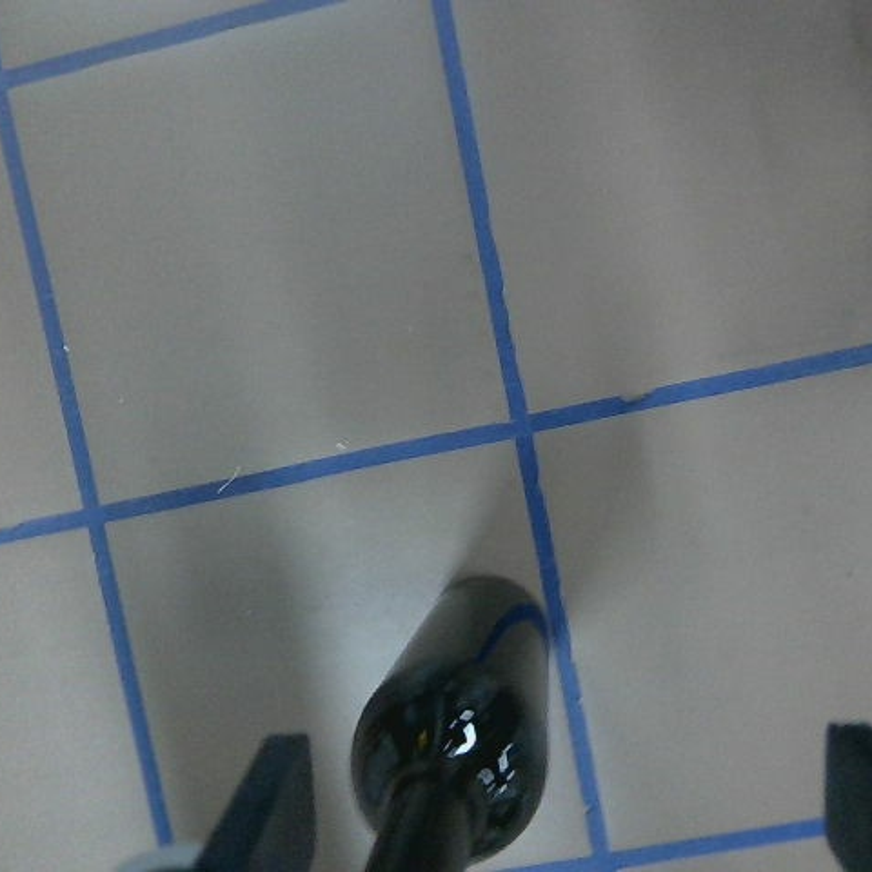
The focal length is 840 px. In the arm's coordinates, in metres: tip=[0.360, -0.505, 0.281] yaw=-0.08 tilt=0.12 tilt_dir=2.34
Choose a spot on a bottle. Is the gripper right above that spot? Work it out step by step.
Bottle: at (449, 754)
Where the gripper would land: (572, 536)
Gap right in the picture ≈ -0.041 m
Gap up in the picture ≈ -0.048 m
Picture right, in the arm's axes = (cos(yaw), sin(yaw)) = (cos(-0.08), sin(-0.08)) = (0.997, -0.080)
Picture up, in the arm's axes = (-sin(yaw), cos(yaw)) = (0.080, 0.997)
Move = gap right × picture right + gap up × picture up = -0.041 × (0.997, -0.080) + (-0.048) × (0.080, 0.997) = (-0.045, -0.045) m
New position = tip + move = (0.360, -0.505) + (-0.045, -0.045) = (0.315, -0.550) m
Length of the move = √((-0.045)² + (-0.045)²) = 0.064 m
Lined up (within 0.02 m)? 0.064 ≥ 0.02, so no
